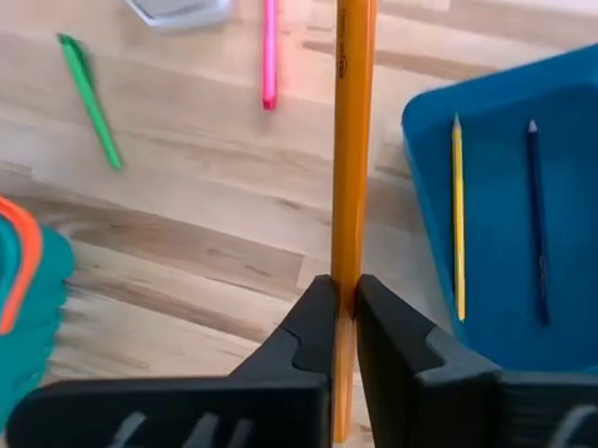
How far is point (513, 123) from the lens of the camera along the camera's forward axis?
0.34m

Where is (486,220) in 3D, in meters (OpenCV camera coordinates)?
(0.160, -0.003, 0.340)

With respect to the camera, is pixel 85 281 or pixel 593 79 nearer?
pixel 593 79

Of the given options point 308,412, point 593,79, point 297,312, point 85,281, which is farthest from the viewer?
point 85,281

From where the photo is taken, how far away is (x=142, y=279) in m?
0.38

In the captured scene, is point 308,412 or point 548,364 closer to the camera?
point 308,412

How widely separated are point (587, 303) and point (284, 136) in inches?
11.65

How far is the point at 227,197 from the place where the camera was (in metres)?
0.37

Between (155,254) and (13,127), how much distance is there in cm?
19.3

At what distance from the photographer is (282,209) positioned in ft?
1.20

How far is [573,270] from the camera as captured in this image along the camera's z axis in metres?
0.33

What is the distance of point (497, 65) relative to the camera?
13.41 inches

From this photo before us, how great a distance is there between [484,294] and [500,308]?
18mm

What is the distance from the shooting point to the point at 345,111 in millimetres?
86

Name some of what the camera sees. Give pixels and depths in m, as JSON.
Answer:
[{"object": "orange pencil", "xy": [346, 137], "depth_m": 0.088}, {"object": "yellow pencil", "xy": [459, 212], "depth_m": 0.339}]

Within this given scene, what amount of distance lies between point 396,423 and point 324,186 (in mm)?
301

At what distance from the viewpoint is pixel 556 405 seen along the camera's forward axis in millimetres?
34

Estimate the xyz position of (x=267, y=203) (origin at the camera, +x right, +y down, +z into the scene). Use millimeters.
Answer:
(-28, -19, 367)
